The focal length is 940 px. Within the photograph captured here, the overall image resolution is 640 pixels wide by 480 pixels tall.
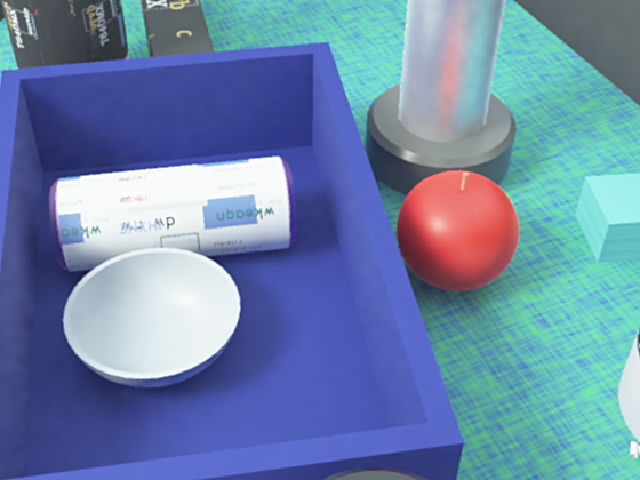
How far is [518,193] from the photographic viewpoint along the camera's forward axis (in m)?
0.599

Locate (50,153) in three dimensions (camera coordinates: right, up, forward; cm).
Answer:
(-17.2, 5.5, 59.5)

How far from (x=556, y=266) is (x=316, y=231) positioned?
0.143 m

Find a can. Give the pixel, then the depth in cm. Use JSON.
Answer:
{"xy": [174, 212], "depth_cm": 51.1}

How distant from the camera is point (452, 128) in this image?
22.57 inches

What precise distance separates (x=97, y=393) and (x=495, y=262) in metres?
0.219

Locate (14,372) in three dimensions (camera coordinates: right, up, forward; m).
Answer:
(-0.146, -0.063, 0.447)

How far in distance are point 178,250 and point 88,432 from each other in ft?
0.357

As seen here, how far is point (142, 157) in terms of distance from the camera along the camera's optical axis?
0.609 m

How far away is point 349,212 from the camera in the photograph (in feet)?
1.683

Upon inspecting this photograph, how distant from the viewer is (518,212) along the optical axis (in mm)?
587

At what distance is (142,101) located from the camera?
0.580m

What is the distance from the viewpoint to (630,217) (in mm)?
538

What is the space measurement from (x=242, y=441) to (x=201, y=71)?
0.234 meters

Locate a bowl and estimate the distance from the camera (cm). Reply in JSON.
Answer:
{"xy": [152, 317], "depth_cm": 51.0}

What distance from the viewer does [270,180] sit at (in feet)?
1.710
